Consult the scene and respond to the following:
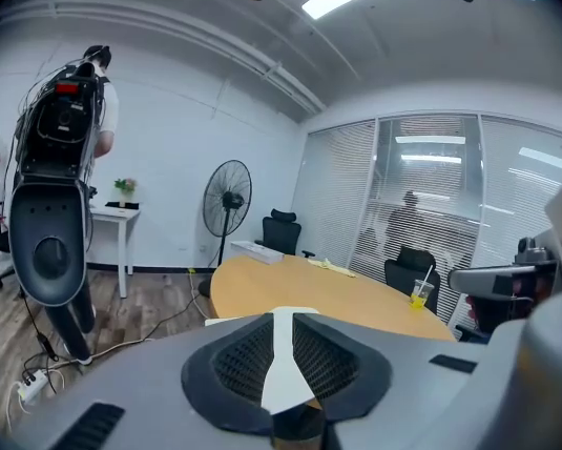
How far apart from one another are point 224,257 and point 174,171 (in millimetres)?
1218

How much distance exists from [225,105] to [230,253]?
1981 mm

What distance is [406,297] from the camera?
68.2 centimetres

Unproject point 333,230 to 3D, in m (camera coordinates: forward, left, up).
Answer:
(1.766, -0.603, -0.063)

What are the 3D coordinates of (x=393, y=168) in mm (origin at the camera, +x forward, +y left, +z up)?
(1360, -1120, 579)

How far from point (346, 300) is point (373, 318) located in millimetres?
123

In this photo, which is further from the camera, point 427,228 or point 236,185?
point 236,185

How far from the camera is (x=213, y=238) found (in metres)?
1.953

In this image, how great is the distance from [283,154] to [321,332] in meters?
2.567

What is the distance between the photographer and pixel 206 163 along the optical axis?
176.4 cm

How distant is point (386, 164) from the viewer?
1.420 metres

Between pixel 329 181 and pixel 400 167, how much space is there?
836 mm

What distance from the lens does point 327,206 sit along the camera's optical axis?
6.198 feet

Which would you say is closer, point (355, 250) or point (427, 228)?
point (427, 228)

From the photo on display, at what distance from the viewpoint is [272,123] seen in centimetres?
219.8

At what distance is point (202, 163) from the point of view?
68.28 inches

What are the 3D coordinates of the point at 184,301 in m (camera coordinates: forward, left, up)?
(1.273, 0.923, -0.713)

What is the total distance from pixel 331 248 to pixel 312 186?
0.888 m

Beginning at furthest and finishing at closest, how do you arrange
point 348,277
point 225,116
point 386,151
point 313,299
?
point 225,116
point 386,151
point 348,277
point 313,299

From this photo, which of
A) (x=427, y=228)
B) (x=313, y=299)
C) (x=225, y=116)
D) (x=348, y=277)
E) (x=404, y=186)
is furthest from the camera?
(x=225, y=116)

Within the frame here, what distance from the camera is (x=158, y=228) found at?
154.7 cm

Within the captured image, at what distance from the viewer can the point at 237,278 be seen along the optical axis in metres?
0.516

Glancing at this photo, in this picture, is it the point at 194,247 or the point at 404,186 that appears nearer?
the point at 404,186
